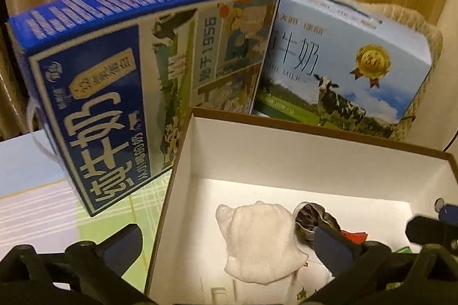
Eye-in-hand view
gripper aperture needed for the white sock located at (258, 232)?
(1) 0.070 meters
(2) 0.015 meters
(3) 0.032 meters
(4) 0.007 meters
1

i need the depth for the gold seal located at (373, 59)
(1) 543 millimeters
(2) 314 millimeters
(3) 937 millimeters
2

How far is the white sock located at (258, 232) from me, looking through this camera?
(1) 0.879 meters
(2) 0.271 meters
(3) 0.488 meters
2

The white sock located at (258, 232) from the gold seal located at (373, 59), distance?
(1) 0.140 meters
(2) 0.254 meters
2

